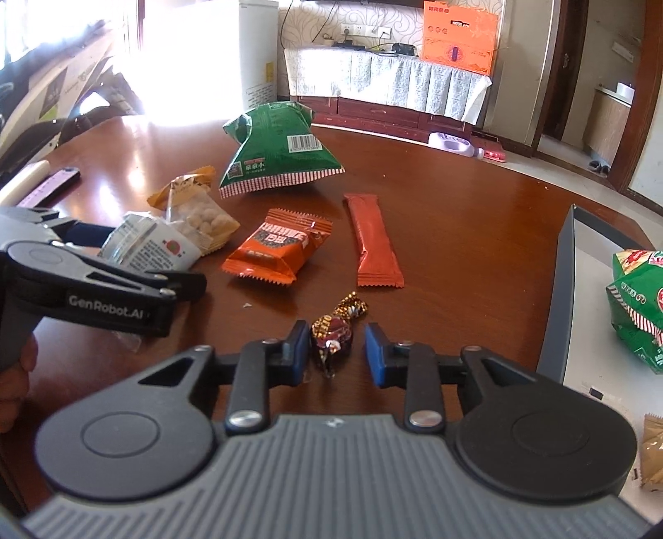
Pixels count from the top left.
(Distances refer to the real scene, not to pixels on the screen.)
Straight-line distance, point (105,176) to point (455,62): 1.744 meters.
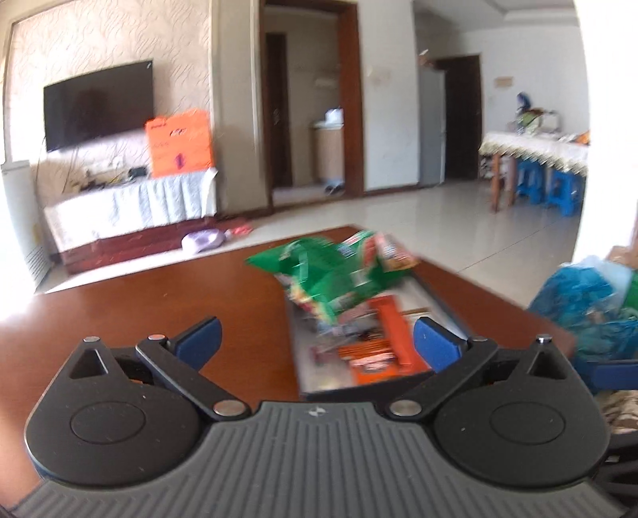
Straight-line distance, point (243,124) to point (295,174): 1.741 meters.
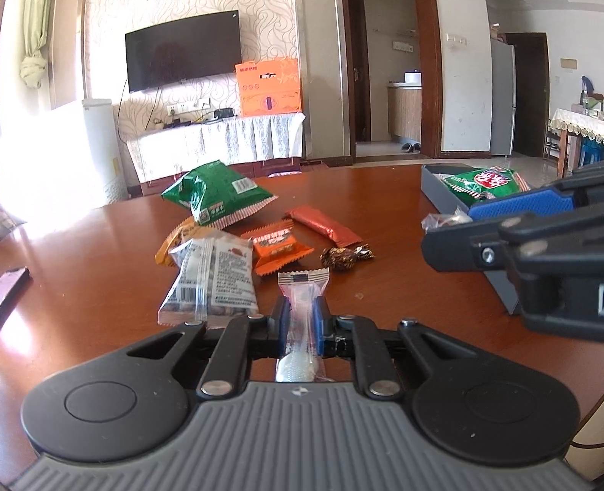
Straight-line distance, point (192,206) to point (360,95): 3.679 meters.
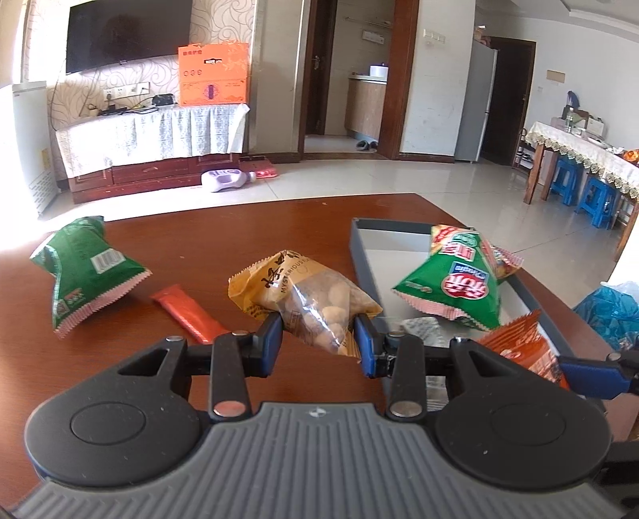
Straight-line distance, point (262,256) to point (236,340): 0.252 meters.
